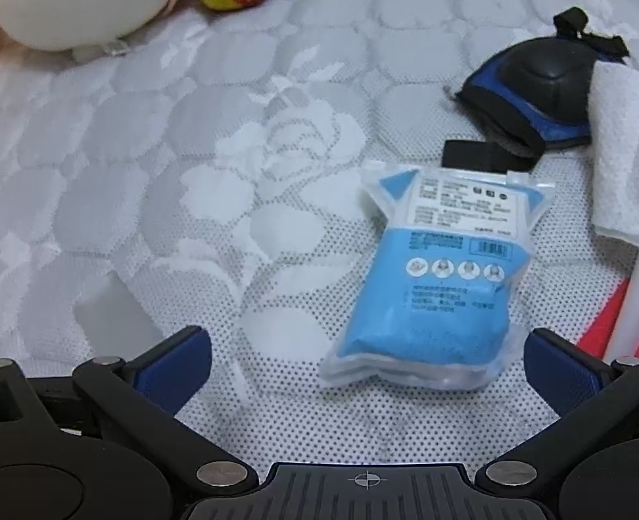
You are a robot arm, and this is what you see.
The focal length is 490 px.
Question: I'd like the distance from the camera to point (398, 291). [mm] A rough figure will do.
Answer: 192mm

Question: For point (144, 414) and point (43, 348), whose distance to the camera is larger?
Answer: point (43, 348)

Question: When you look at this picture and think about how far things are from the camera, which would you say is nearer, point (97, 391) or point (344, 504)?
Answer: point (344, 504)

Question: Give the depth of point (449, 385) relative to the camera. [mm] A rough figure will do.
Answer: 189mm

Question: From this vantage point, how far off is point (611, 243) (mm)? A rough figure will do.
Answer: 232mm

Question: I'm wondering how far point (344, 504) is from point (144, 414). [mm] A rough figure will do.
Answer: 41mm

Question: Compute the norm of the vector from point (449, 385) to point (97, 391). [mm] A rough figure will do.
Answer: 141mm

